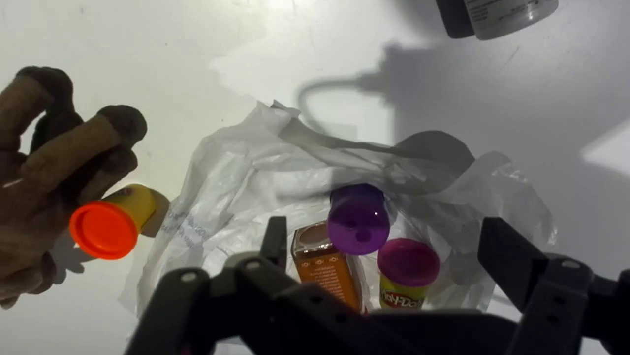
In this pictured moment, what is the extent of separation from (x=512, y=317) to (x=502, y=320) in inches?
12.16

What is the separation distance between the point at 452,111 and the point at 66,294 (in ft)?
1.425

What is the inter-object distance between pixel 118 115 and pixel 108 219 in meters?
0.082

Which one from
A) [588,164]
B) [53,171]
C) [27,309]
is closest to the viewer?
[53,171]

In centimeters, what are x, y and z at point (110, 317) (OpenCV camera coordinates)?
(-23.1, 15.5, 40.5)

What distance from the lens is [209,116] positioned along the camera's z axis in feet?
0.971

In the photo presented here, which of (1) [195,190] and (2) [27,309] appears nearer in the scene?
(1) [195,190]

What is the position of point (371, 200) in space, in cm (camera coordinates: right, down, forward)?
(3.9, 1.5, 25.5)

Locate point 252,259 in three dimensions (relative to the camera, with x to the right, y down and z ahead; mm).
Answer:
(-21, 26, 117)

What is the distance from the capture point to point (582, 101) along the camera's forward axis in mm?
266

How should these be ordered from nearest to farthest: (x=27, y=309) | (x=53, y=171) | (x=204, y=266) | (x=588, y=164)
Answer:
1. (x=53, y=171)
2. (x=588, y=164)
3. (x=204, y=266)
4. (x=27, y=309)

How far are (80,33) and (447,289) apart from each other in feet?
1.174

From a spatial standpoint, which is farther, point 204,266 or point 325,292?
point 204,266

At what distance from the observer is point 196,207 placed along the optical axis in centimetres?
28.8

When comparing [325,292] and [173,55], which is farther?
[173,55]

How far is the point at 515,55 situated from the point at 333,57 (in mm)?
129

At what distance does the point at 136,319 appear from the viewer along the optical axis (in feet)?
1.317

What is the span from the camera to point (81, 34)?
0.278 m

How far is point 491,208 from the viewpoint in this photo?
0.843 feet

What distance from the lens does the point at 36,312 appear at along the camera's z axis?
1.355 ft

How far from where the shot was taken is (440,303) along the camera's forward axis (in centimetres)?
31.6

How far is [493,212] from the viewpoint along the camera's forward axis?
258 mm

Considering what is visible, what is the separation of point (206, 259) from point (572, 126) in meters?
0.326
